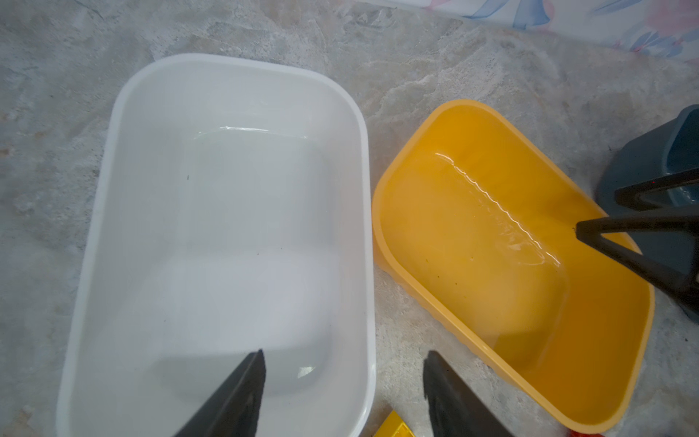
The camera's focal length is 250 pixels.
How far from the tips of my gripper is the white tub at (226, 264)? Use a full sentence. -> The Euclidean distance from the gripper fingertips to the white tub at (226, 264) is 150 mm.
How much do the fingers need to go left or right to get in line with the yellow tub at (477, 208)? Use a full sentence. -> Taken left-right from the claw, the yellow tub at (477, 208) is located 146 mm right.
how much further does the gripper need to advance to be level with the yellow tub at (477, 208)
Use a full sentence. -> Along the gripper's pointing direction, the yellow tub at (477, 208) lies ahead of the fingertips by 180 mm.
